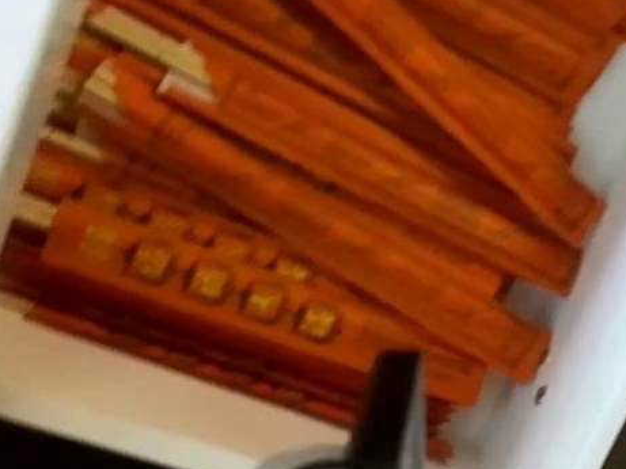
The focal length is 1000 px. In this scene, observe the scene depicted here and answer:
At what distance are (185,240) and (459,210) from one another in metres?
0.120

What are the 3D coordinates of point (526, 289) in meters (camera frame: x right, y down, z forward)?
(0.102, 0.026, 0.469)

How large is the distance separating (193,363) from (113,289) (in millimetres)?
47

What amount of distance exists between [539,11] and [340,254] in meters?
0.140

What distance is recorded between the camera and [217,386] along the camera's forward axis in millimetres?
461

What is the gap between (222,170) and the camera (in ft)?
1.451

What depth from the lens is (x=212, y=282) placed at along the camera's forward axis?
0.448 m

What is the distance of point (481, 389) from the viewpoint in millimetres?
459

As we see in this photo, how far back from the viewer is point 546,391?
440mm

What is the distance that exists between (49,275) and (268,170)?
0.337 feet

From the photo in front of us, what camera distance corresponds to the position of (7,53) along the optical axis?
0.961 feet

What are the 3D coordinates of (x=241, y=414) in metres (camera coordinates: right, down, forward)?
(-0.030, 0.079, 0.446)

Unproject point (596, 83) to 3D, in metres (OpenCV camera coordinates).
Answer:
(0.132, -0.072, 0.455)

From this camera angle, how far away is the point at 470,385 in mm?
458

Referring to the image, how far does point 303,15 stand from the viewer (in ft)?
1.427

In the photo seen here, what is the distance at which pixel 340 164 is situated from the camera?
0.441 meters

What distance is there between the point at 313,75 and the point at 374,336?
118mm

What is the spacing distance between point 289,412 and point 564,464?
0.128m
